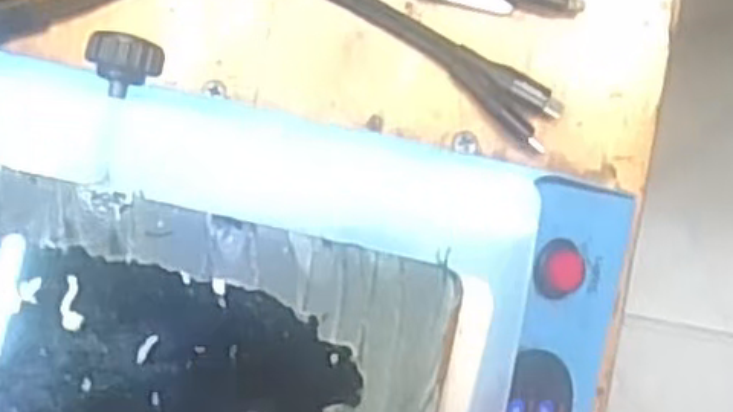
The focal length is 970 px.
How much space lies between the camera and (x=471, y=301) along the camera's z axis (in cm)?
21.4

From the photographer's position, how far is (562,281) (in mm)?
284

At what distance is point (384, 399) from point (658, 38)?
0.623 feet

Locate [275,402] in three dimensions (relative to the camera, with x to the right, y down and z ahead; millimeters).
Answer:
(-20, 42, 213)

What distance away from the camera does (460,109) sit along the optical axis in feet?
1.13

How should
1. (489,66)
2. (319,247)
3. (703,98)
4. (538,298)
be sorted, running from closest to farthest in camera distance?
(319,247)
(538,298)
(489,66)
(703,98)

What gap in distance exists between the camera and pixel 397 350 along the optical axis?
21.2 cm

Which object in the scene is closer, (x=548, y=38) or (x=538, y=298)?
(x=538, y=298)

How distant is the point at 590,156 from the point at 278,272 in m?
0.17

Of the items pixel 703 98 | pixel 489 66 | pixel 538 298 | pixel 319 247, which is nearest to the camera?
pixel 319 247

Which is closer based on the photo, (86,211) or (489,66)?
(86,211)

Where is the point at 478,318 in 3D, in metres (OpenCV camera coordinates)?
(0.024, 0.024, 0.214)

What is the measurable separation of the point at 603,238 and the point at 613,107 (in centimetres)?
6.4

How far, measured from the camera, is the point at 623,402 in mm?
1054

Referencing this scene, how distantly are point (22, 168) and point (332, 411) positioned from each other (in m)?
0.09

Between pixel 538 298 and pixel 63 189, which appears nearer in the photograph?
pixel 63 189

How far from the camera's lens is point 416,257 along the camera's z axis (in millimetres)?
211

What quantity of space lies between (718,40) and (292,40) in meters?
0.74

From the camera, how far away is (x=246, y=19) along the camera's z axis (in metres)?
0.35

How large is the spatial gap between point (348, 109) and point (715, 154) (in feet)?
2.47

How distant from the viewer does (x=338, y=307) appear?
212mm

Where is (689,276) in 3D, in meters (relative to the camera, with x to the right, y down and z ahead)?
(0.331, 0.072, 1.033)

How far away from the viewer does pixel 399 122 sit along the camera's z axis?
13.63 inches
